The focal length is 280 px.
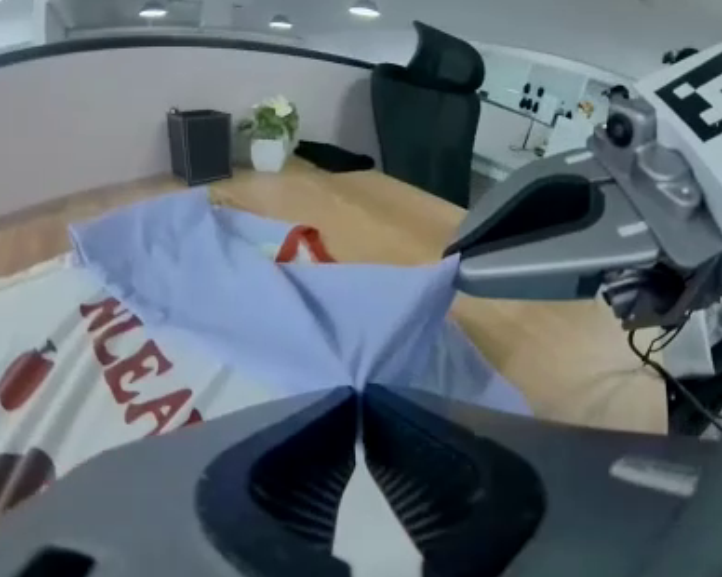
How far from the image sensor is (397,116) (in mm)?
674

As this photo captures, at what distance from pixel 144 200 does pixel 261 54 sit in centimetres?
37.8

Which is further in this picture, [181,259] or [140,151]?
[140,151]

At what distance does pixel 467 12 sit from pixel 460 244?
19.315ft

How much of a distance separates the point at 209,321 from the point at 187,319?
0.076ft

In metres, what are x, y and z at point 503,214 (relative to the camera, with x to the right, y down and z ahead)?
(0.082, -0.040, 0.148)

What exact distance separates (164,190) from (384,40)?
251.16 inches

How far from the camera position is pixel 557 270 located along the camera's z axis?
0.379 ft

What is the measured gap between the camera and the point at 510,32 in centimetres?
324.1

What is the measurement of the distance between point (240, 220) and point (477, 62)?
0.910m

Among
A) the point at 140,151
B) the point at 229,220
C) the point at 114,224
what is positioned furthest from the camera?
the point at 140,151

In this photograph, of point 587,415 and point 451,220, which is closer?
point 587,415

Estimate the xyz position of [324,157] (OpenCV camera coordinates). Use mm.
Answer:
(-85, -308, 610)

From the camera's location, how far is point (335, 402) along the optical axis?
101 millimetres

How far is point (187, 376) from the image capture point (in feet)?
0.582

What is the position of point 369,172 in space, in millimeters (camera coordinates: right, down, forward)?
(21, -271, 617)

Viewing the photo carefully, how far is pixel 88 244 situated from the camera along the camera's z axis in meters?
0.230

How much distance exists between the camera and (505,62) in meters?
4.189

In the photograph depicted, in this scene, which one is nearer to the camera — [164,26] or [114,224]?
[114,224]

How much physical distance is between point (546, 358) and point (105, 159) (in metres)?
0.707

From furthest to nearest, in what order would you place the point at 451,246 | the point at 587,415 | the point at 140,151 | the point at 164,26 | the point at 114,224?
the point at 164,26, the point at 140,151, the point at 114,224, the point at 587,415, the point at 451,246

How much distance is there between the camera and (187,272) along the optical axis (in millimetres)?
231

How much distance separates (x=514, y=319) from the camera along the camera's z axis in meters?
0.293
